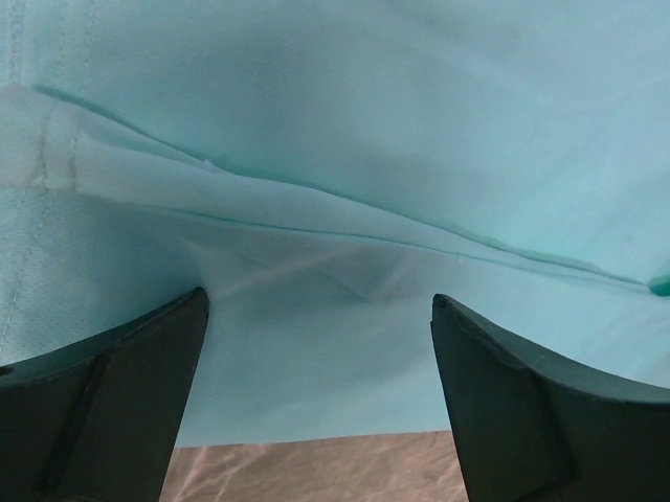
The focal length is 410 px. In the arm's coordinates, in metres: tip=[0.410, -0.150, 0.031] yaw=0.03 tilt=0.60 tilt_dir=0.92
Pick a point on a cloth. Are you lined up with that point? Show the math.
Cloth: at (329, 162)
Spot straight below the gripper: (301, 280)
Gap right in the image: about 0.011 m
Gap up in the image: about 0.047 m
Image right, in the arm's axes = (cos(yaw), sin(yaw)) = (cos(0.03), sin(0.03)) = (1.000, 0.030)
Image up, in the arm's axes = (-sin(yaw), cos(yaw)) = (-0.030, 1.000)
Move = gap right * image right + gap up * image up = 0.011 * (1.000, 0.030) + 0.047 * (-0.030, 1.000) = (0.010, 0.047) m
Goal = tip + move = (0.410, -0.150) + (0.010, 0.047) = (0.420, -0.103) m
Distance to move = sqrt(0.010^2 + 0.047^2) = 0.048 m
Lined up (within 0.02 m)? 0.048 >= 0.02, so no
